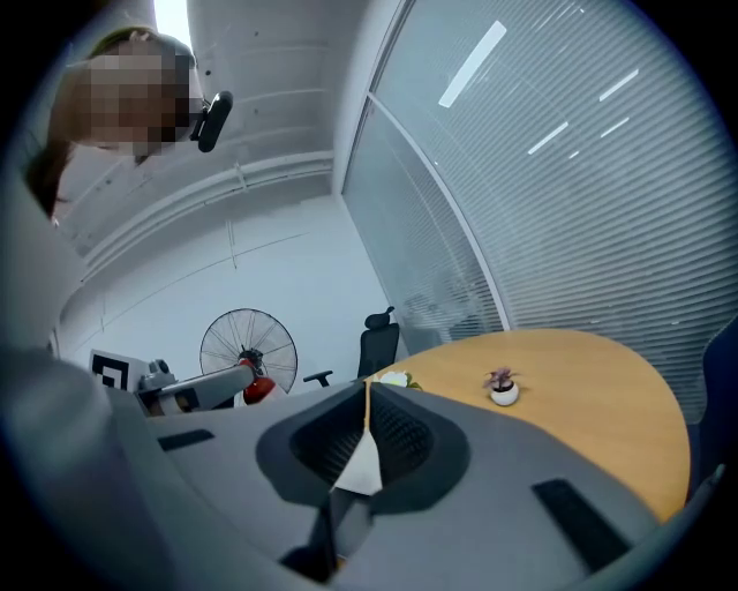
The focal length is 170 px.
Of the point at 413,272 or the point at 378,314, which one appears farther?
the point at 378,314

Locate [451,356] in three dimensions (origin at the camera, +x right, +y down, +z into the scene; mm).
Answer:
(341, 264, 694)

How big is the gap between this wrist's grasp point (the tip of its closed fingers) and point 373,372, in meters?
1.311

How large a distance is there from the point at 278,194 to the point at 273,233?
55.0cm

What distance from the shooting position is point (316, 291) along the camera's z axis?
1.665 metres

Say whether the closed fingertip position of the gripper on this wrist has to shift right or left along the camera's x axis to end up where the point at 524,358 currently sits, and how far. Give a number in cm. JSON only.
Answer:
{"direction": "right", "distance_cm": 47.2}

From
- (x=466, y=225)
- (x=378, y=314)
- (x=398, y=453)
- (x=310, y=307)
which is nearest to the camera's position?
(x=398, y=453)

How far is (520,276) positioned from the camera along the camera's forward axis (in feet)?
1.826

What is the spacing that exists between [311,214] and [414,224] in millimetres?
1324

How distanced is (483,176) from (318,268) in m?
1.544

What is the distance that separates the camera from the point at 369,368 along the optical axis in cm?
134.8

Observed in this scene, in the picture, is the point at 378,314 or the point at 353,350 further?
the point at 353,350

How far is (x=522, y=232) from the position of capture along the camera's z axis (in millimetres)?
492

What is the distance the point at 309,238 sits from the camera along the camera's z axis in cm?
174.0

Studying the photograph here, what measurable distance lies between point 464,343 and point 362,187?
54.78 inches

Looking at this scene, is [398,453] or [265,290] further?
[265,290]

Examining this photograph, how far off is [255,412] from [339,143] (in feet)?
6.377

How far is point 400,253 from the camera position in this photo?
1.239m

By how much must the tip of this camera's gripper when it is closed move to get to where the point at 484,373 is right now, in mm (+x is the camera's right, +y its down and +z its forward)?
(352, 188, 347)

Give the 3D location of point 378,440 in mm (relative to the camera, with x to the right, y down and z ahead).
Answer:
(3, 73, 73)

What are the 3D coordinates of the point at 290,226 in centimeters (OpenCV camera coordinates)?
(-90.5, -74.8, 171.7)

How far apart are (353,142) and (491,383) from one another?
1.704m

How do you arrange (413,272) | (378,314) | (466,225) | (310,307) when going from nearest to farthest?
(466,225)
(413,272)
(378,314)
(310,307)

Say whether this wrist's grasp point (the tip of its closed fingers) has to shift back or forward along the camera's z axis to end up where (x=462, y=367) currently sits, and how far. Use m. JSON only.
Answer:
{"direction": "forward", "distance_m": 0.449}

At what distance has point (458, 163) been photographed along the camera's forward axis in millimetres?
594

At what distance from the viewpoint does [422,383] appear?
1.865 feet

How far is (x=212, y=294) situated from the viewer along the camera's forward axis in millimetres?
1411
